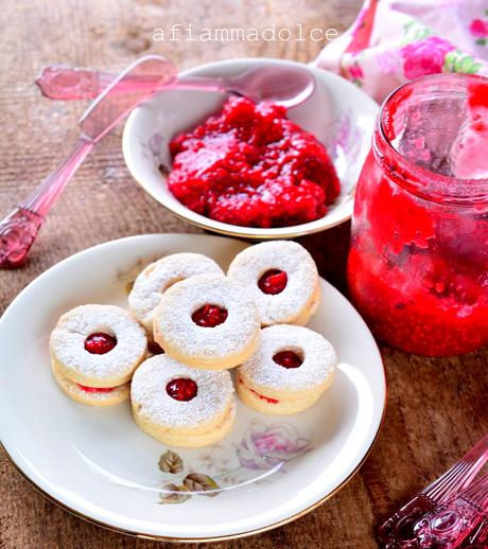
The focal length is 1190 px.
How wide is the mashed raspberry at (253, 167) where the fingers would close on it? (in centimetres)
8.8

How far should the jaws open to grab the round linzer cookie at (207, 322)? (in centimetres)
4.7

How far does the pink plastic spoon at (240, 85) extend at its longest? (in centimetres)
15.5

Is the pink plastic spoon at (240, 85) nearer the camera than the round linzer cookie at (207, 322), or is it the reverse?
round linzer cookie

